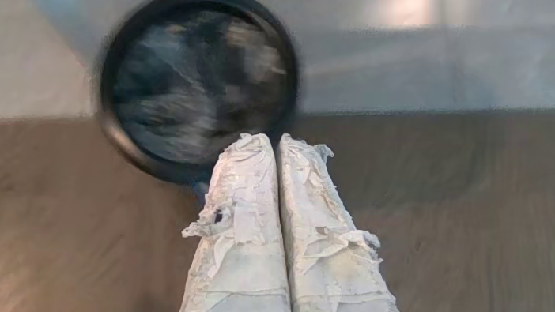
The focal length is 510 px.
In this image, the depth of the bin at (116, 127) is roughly 50 centimetres.
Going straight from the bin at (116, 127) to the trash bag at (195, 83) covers 10 centimetres.
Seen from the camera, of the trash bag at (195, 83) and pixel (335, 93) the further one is pixel (335, 93).
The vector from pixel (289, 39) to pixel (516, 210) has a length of 50 centimetres.
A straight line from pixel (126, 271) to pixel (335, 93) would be 45 centimetres long.
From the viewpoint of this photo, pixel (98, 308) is 77 centimetres away.
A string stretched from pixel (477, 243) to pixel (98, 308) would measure 60 centimetres.
